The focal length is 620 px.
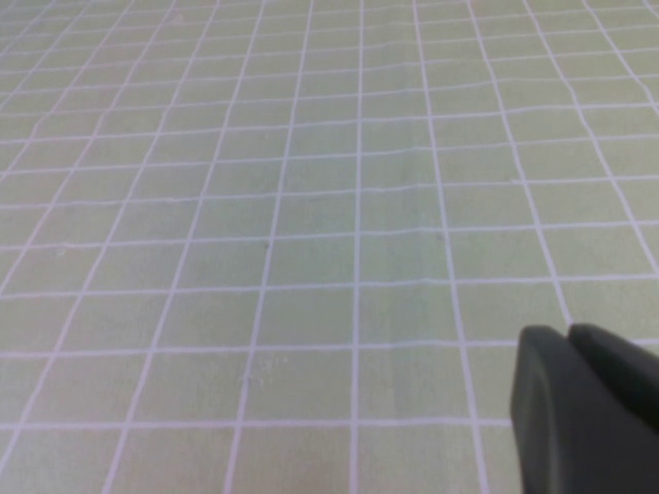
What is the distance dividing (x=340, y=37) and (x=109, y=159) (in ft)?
0.851

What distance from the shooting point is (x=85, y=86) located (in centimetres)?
56.8

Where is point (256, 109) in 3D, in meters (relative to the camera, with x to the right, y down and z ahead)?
(-0.058, -0.125, 0.518)

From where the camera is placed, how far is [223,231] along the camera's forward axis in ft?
1.349

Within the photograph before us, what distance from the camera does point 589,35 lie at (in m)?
0.567

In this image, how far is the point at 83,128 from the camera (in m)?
0.516

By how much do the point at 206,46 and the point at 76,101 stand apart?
13.8 cm

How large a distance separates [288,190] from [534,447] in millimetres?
376

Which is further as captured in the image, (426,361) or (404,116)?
(404,116)

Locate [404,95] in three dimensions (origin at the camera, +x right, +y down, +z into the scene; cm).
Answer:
(6.3, -13.7, 51.9)

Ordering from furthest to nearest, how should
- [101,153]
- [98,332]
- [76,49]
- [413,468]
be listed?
[76,49] > [101,153] > [98,332] > [413,468]

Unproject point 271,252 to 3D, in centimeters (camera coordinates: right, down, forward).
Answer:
(-3.5, -0.5, 39.3)

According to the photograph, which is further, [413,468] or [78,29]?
[78,29]

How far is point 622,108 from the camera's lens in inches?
18.73

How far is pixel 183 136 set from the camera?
1.625 feet

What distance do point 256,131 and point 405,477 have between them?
30.6 cm

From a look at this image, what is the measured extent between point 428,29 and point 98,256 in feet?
1.271

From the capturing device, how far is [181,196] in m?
0.439

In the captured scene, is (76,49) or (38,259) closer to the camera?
(38,259)

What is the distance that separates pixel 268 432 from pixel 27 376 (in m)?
0.139

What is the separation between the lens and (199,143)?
48.6cm

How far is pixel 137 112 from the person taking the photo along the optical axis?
0.527 metres

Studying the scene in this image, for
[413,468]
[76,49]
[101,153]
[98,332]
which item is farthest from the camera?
[76,49]
